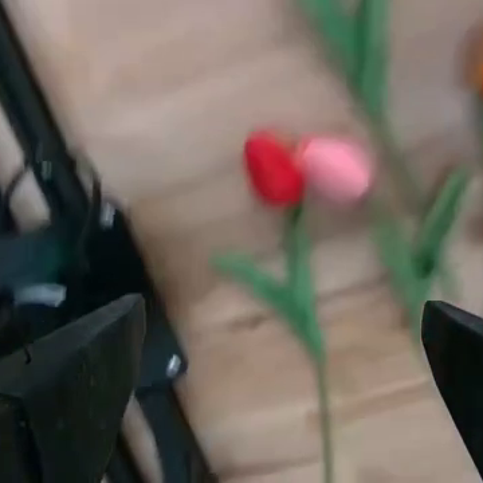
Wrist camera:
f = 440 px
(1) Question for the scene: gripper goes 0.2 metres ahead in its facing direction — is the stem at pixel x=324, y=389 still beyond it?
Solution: No.
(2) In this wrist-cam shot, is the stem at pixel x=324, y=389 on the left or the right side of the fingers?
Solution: Right.
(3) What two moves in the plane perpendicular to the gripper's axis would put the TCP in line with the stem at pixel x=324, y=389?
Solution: 0.041 metres to the right, then 0.148 metres down.
